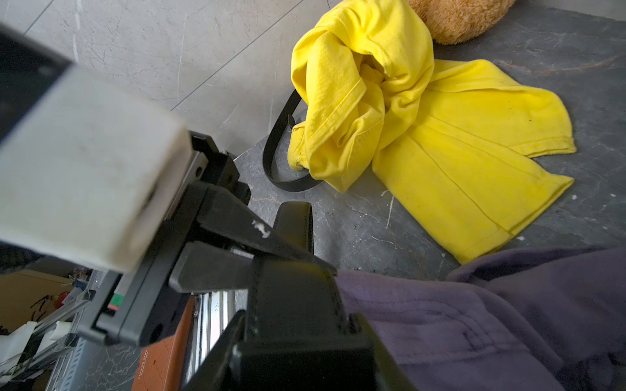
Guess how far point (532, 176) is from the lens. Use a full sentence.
Looking through the camera, point (532, 176) is about 260 mm away.
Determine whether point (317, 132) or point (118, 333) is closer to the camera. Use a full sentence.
Checking point (317, 132) against point (118, 333), the one with less depth is point (118, 333).
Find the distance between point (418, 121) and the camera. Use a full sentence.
Point (418, 121) sits 372 mm from the camera.
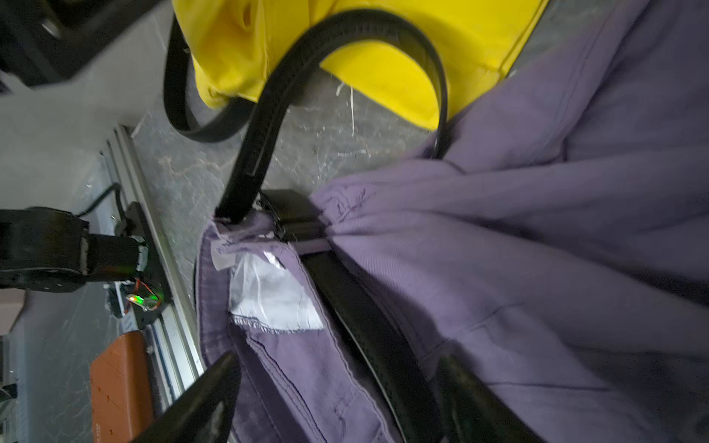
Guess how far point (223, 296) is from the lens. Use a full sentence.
Looking through the camera, point (223, 296) is about 261 mm away.
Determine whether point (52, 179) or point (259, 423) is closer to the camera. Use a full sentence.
Checking point (52, 179) against point (259, 423), the one with less depth is point (259, 423).
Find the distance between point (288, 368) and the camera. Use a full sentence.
Point (288, 368) sits 235 mm from the camera.
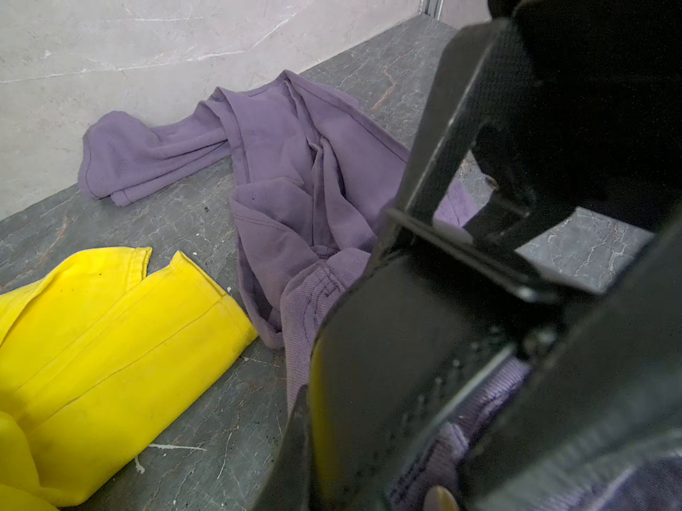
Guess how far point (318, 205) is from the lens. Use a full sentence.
Looking through the camera, point (318, 205) is about 351 mm away.
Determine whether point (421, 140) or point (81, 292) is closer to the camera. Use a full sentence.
Checking point (421, 140) against point (81, 292), the one with less depth is point (421, 140).
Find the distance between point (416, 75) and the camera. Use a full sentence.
Point (416, 75) sits 519 mm from the camera.
